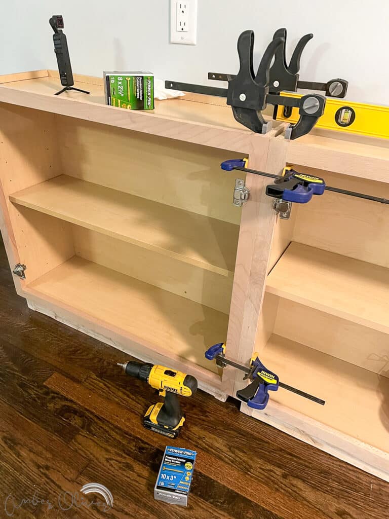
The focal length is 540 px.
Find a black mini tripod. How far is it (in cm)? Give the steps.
Location: (63, 56)
Opposite edges: (54, 15), (69, 89)
Span in the image = √((69 - 54)² + (89 - 15)²) = 76 px
Real span ≈ 17.6 cm
Depth = focal length × real span / span in the image = 540 × 17.6 / 76 = 125.1 cm
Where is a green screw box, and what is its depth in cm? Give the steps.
Location: (129, 89)
Opposite edges: (104, 85), (153, 94)
Span in the image = √((153 - 104)² + (94 - 85)²) = 50 px
Real span ≈ 10.8 cm
Depth = focal length × real span / span in the image = 540 × 10.8 / 50 = 116.6 cm
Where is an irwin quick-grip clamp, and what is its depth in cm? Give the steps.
Location: (257, 379)
Opposite edges: (205, 351), (323, 405)
Span in the image = √((323 - 205)² + (405 - 351)²) = 130 px
Real span ≈ 29.3 cm
Depth = focal length × real span / span in the image = 540 × 29.3 / 130 = 121.7 cm
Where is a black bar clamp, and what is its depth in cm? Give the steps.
Location: (258, 91)
Opposite edges: (166, 82), (317, 119)
Span in the image = √((317 - 166)² + (119 - 82)²) = 155 px
Real span ≈ 28.4 cm
Depth = focal length × real span / span in the image = 540 × 28.4 / 155 = 98.9 cm
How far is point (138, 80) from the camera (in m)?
1.168
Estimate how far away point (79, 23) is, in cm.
138.3
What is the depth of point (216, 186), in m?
1.364
